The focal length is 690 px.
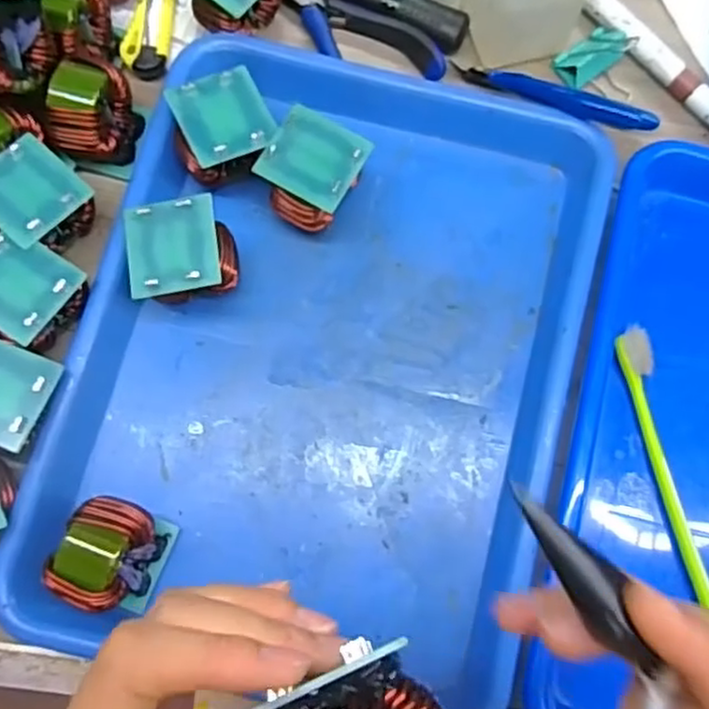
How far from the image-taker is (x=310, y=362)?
0.373 metres

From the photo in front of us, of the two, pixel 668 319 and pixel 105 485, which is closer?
pixel 105 485

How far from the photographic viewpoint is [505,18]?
1.314ft

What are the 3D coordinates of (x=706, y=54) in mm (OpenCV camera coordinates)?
(222, -188, 441)

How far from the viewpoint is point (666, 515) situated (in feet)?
1.167

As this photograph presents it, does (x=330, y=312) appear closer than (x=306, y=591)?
No

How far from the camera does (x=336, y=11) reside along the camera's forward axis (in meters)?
0.428

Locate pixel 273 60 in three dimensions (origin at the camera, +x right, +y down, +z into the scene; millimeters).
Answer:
(-45, -165, 404)

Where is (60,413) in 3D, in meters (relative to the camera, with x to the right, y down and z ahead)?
(-0.141, 0.029, 0.336)

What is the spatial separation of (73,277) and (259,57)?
6.49 inches

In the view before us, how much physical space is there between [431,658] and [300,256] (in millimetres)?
222

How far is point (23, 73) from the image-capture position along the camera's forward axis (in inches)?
13.99

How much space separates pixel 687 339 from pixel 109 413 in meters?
0.320

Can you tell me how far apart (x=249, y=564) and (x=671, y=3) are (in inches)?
17.08

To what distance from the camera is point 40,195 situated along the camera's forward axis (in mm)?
350

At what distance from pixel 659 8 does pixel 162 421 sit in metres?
0.404

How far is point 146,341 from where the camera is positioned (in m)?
0.373

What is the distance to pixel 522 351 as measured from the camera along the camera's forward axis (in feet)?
1.223

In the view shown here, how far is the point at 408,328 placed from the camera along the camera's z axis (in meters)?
0.379

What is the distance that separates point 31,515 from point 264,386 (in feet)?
0.418

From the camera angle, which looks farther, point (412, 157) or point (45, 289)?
point (412, 157)
